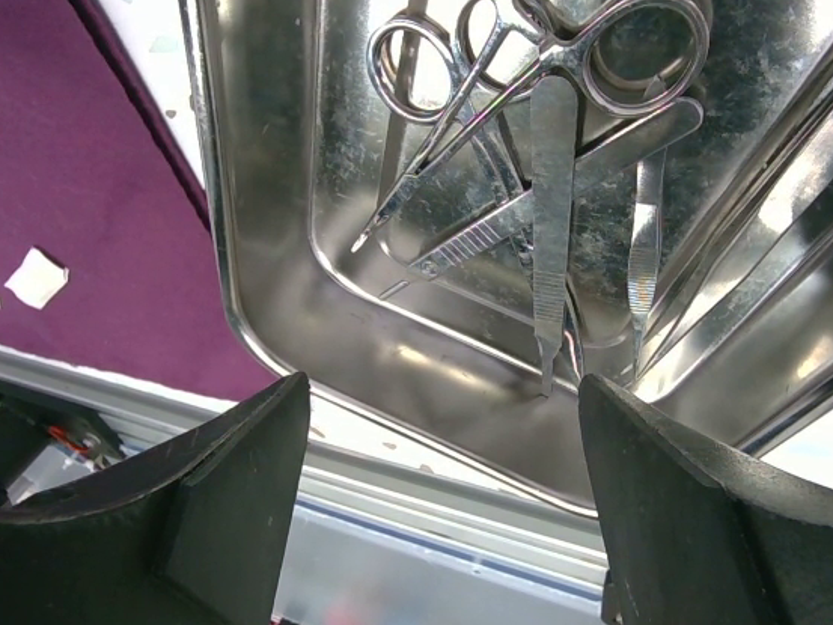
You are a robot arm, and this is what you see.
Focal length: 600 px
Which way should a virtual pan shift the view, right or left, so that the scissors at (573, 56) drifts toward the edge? Left
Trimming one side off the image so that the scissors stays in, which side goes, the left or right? Left
